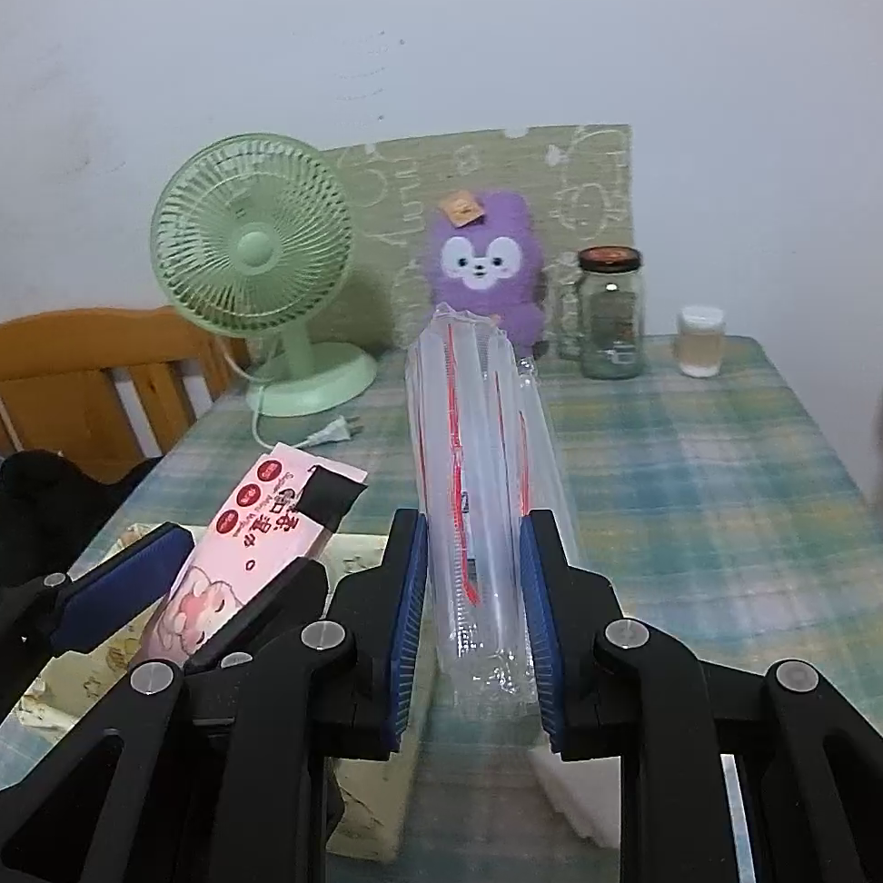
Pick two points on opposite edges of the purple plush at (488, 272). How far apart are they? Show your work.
Actual size ≈ 13.0 cm
Edges: (427, 274), (540, 272)
Size in the image = sqrt((540 - 427)^2 + (274 - 272)^2) = 113 px
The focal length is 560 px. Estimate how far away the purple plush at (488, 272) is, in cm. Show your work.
Distance from the camera = focal length * actual size / size in the image = 560 * 13.0 / 113 = 64.4 cm
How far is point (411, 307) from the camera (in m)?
0.740
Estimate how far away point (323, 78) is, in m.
0.604
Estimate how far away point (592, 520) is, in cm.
42.3
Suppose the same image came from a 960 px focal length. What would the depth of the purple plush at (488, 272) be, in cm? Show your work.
Distance from the camera = focal length * actual size / size in the image = 960 * 13.0 / 113 = 110.4 cm
